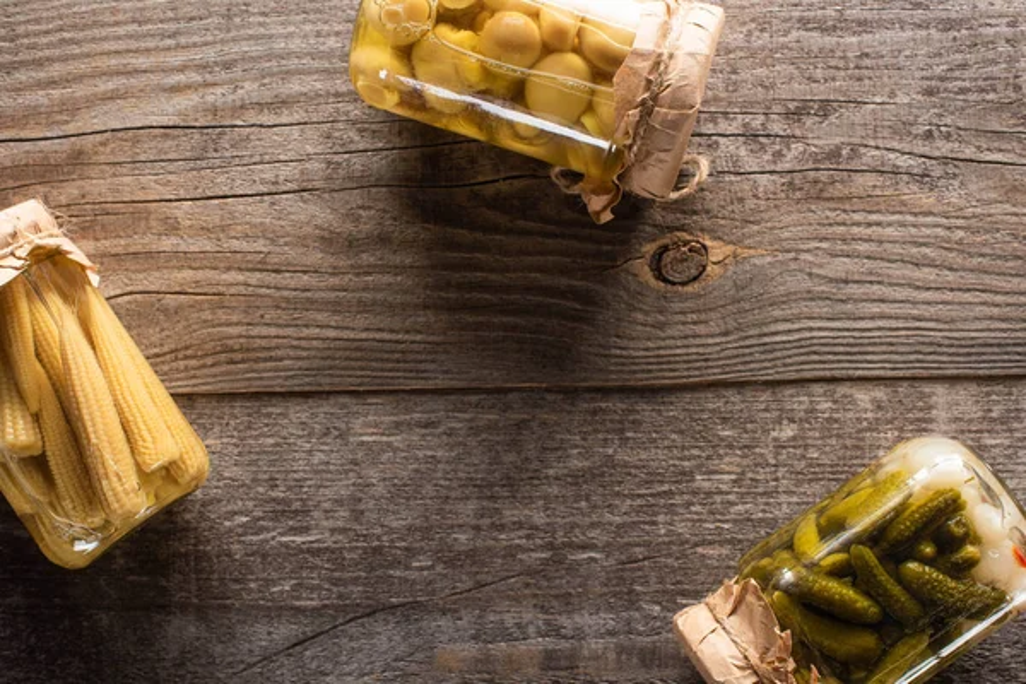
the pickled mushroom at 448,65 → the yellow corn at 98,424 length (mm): 187
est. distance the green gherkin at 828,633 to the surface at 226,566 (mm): 252
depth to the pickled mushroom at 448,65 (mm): 600
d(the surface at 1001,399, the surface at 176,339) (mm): 344
